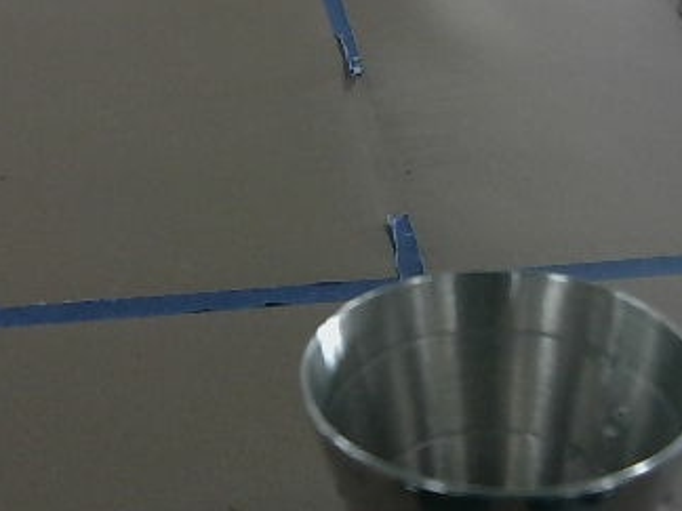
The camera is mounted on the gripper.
What's the depth of the point at (306, 70) in this frame? Give it in cm. No need to be exact. Spell it out. forty-six centimetres
What's the depth of the point at (634, 253) in this frame? Give it in cm. No need to be exact. Spell it out. thirty-five centimetres
What's the depth of the point at (403, 85) in this frame? Give it in cm. No need to be exact. Spell it out. forty-five centimetres
